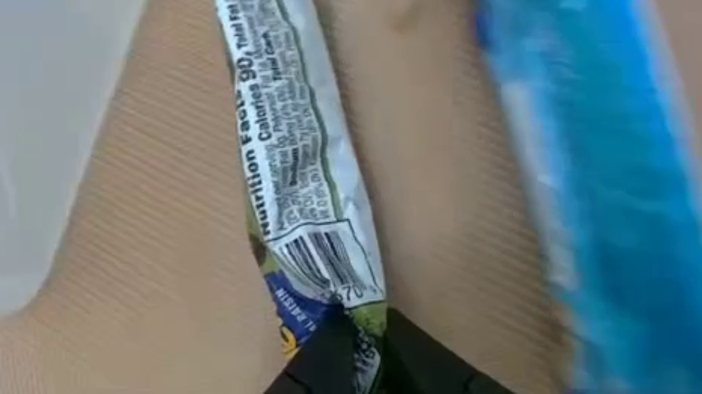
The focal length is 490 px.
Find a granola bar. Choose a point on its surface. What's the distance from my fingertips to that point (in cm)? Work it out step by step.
Where the fingertips would meet: pixel (357, 326), depth ≈ 11.0 cm
Granola bar: pixel (301, 204), depth ≈ 10.2 cm
Ahead = object depth - fingertip depth = 10.2 - 11.0 = -0.8 cm
Right of the fingertips ≈ -1.2 cm
Down from the fingertips ≈ -2.7 cm
Straight-line distance = sqrt(ahead^2 + right^2 + down^2) = sqrt((-0.8)^2 + (-1.2)^2 + (-2.7)^2) = 3.1 cm
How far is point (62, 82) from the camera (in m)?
0.160
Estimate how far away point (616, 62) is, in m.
0.098
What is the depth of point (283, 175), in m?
0.104
